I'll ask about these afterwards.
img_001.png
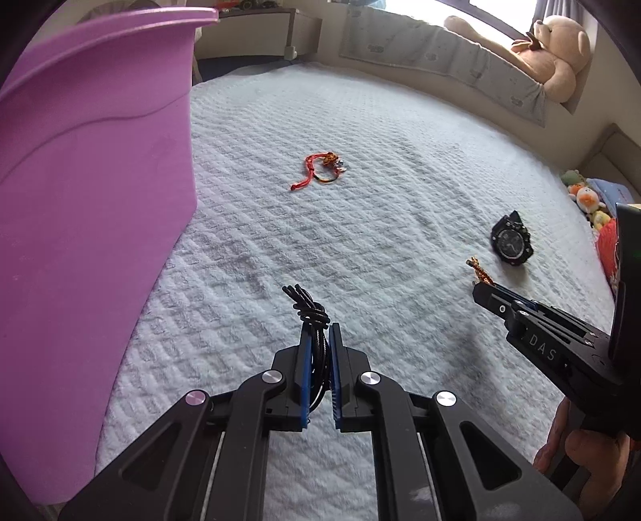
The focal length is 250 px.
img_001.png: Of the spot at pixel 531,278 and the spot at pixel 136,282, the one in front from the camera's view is the spot at pixel 136,282.
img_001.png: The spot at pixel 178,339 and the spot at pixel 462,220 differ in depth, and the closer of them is the spot at pixel 178,339.
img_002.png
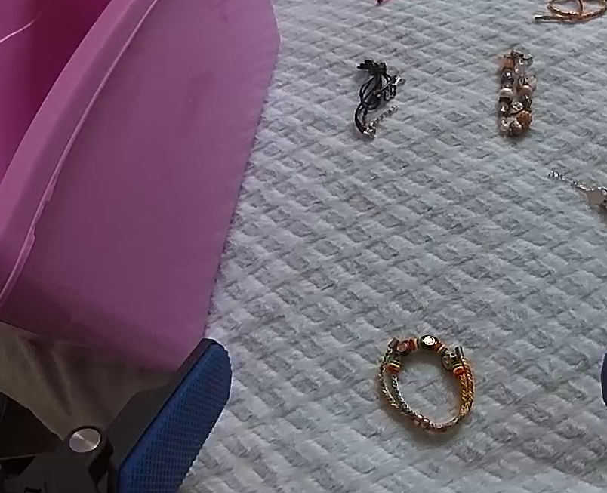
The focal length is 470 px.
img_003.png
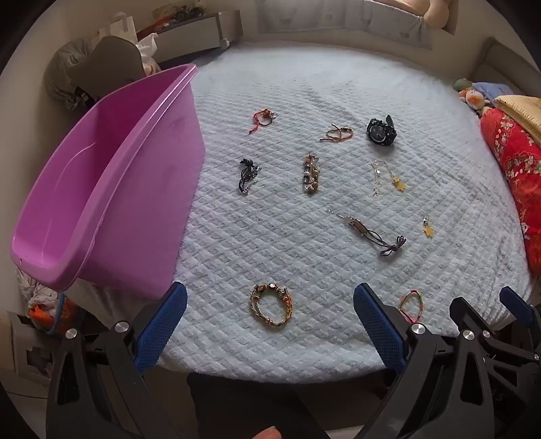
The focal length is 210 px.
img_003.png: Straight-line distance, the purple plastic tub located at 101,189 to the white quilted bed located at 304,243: 0.247 meters.
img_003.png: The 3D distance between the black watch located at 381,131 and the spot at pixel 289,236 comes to 0.310 meters.
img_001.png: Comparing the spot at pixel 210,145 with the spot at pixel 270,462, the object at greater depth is the spot at pixel 210,145.
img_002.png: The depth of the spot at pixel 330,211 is 0.307 meters.
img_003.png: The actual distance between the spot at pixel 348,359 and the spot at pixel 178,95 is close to 0.405 meters.
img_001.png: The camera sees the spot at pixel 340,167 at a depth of 0.300 meters.
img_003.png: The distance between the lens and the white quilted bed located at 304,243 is 0.284 meters.
